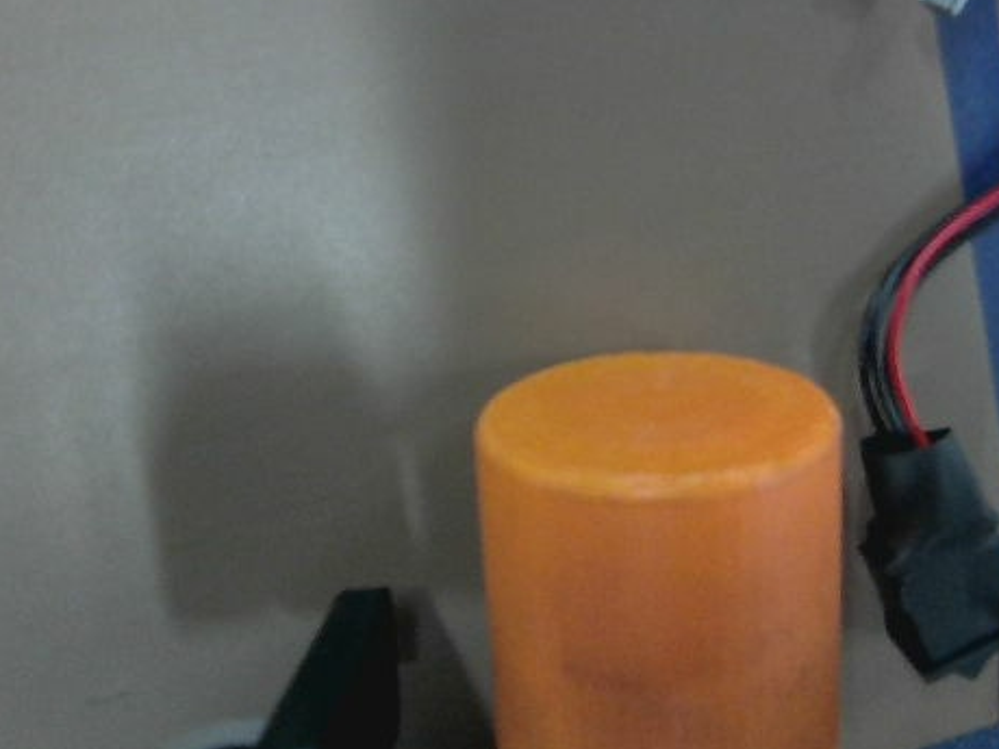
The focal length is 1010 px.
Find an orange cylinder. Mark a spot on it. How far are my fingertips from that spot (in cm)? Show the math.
Where the fingertips would meet: pixel (690, 608), depth ≈ 16.0 cm
Orange cylinder: pixel (661, 491), depth ≈ 11.2 cm
Ahead = object depth − fingertip depth = 11.2 − 16.0 = -4.8 cm
Right of the fingertips ≈ -0.7 cm
Down from the fingertips ≈ -3.0 cm
Distance = √(ahead² + right² + down²) = √((-4.8)² + (-0.7)² + (-3.0)²) = 5.7 cm
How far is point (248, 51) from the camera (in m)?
0.132
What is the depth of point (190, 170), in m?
0.134
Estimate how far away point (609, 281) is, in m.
0.147
